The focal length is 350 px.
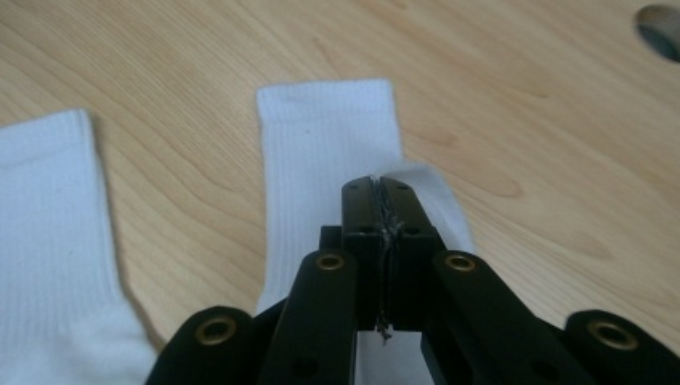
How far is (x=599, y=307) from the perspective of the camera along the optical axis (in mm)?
160

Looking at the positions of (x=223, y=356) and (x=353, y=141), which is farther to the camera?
(x=353, y=141)

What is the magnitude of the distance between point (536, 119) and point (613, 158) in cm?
4.6

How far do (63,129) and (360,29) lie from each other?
165 millimetres

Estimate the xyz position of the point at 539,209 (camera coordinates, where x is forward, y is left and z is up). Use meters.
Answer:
(0.175, -0.102, -0.008)

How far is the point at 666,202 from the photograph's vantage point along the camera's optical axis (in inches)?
7.19

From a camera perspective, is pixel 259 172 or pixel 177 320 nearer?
pixel 177 320

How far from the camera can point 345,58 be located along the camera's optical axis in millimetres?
199

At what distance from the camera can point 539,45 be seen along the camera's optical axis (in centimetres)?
21.4

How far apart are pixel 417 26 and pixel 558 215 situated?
5.30 inches

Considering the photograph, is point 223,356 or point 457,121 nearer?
point 223,356

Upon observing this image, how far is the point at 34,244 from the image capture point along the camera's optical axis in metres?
0.149

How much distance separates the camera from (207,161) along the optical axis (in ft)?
0.560

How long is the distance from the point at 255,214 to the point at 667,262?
203 mm

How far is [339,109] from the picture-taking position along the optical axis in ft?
0.604

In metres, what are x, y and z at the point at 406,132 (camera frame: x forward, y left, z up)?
(0.185, -0.036, 0.032)

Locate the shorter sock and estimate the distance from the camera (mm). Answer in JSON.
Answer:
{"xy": [321, 145], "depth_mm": 175}

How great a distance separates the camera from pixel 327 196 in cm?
16.7
